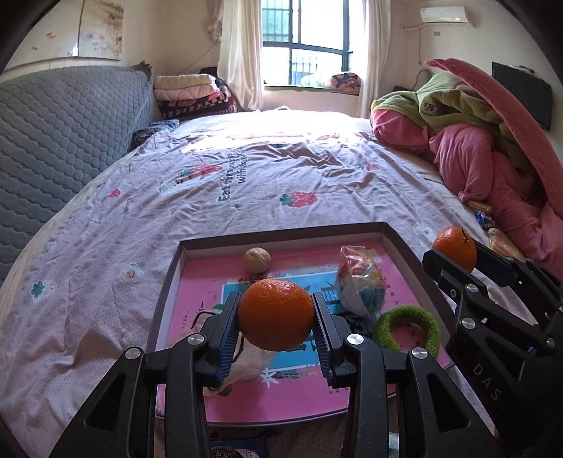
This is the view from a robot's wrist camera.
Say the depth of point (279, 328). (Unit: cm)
9.3 cm
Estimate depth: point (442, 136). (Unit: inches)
20.6 in
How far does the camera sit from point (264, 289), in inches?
4.1 in
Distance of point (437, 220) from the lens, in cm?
36.3 cm
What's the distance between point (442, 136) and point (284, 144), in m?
0.563 m
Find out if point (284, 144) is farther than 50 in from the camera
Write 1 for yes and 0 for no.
0
